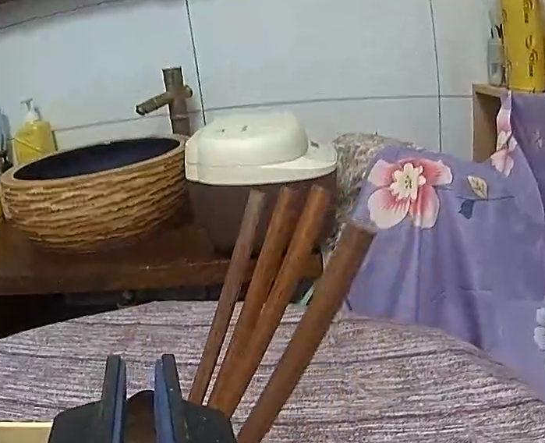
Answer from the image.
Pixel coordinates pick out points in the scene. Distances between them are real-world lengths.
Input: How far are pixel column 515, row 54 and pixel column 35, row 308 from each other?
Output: 48.0 inches
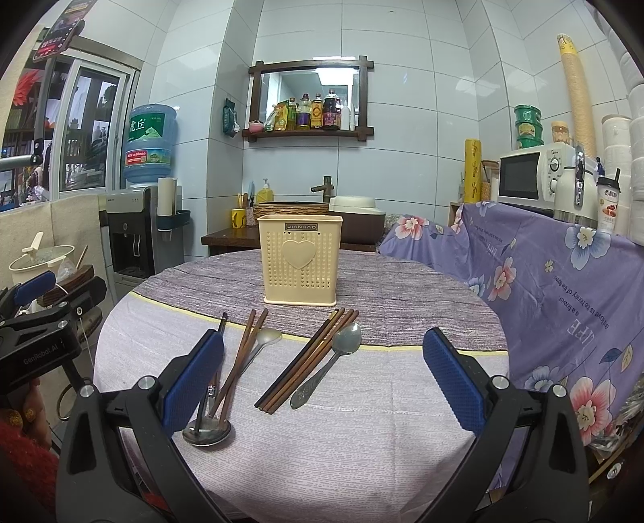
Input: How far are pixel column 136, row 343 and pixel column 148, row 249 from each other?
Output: 32.1 inches
